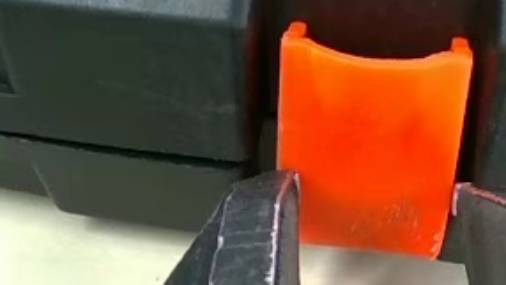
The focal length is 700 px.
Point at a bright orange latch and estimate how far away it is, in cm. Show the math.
Position in the image: (368, 128)
Edge pixels: (278, 132), (459, 150)
Size in the image = √((459 - 278)² + (150 - 132)²) = 182 px
Real size ≈ 2.7 cm
Depth = focal length · real size / size in the image = 700 · 2.7 / 182 = 10.4 cm
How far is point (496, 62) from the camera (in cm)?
9.3
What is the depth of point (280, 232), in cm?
8.3
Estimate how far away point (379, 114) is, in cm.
9.9
